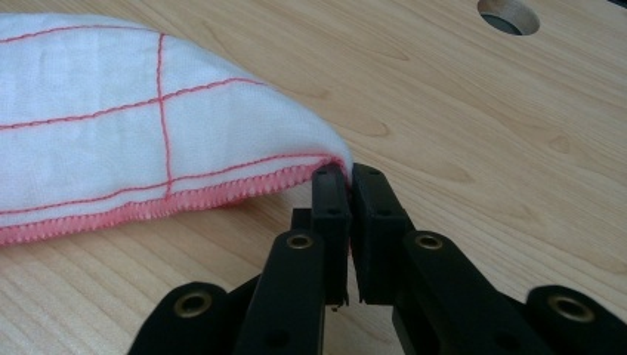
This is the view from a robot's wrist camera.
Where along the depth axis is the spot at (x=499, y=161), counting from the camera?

18.0 centimetres

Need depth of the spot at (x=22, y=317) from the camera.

11.9 centimetres

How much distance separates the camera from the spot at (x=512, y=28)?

26.9 centimetres

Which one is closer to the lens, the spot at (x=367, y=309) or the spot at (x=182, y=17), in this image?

the spot at (x=367, y=309)

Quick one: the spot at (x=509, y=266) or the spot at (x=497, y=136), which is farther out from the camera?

the spot at (x=497, y=136)

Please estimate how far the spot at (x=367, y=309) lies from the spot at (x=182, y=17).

20.7 centimetres

